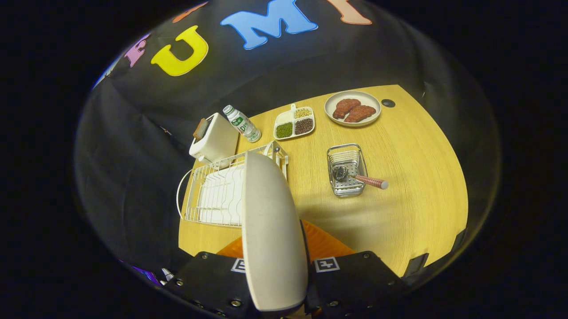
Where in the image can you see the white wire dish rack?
(213, 195)

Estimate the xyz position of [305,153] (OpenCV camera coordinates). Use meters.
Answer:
(0.052, -0.040, 0.446)

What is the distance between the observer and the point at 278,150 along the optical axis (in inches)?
15.79

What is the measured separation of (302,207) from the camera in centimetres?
36.1

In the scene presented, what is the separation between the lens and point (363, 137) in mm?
385

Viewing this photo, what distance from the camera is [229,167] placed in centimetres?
54.0

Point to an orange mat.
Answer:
(321,243)

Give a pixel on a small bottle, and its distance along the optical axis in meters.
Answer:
(242, 123), 0.479 meters

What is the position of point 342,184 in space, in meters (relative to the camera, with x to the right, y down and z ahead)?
(0.126, 0.051, 0.322)

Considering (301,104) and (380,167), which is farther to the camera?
(301,104)

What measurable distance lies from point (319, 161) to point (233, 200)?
31.6 cm

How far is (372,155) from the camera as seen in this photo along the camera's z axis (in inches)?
13.52

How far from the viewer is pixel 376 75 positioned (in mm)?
438

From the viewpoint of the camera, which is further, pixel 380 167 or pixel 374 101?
pixel 374 101

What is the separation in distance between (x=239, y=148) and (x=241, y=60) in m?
0.46

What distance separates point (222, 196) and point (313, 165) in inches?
13.62

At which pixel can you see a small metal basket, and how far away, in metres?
(351, 169), 0.333 metres

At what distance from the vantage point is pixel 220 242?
40.6 centimetres

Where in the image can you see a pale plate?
(270, 226)

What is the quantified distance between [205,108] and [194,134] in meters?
0.30

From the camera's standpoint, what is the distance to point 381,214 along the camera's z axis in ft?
0.86

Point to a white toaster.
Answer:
[215, 138]

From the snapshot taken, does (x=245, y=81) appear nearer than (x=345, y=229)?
No
